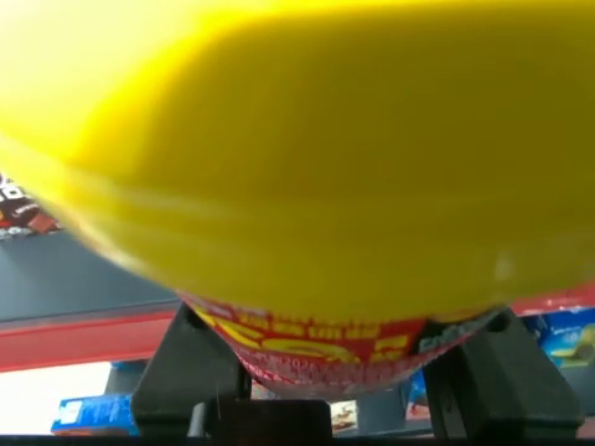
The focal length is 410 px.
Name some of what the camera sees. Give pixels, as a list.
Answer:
- wide yellow lid (310, 136)

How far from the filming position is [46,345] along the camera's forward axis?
0.326 m

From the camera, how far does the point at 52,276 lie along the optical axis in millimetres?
353

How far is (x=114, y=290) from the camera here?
13.44 inches

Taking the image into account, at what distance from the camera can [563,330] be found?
57.6 centimetres

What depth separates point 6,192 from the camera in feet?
1.227

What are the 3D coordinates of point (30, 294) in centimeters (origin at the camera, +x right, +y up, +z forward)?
(-22.5, -6.0, 33.8)

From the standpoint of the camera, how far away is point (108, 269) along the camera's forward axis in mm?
358

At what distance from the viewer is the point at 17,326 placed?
1.045 ft

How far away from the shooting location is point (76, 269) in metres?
0.358
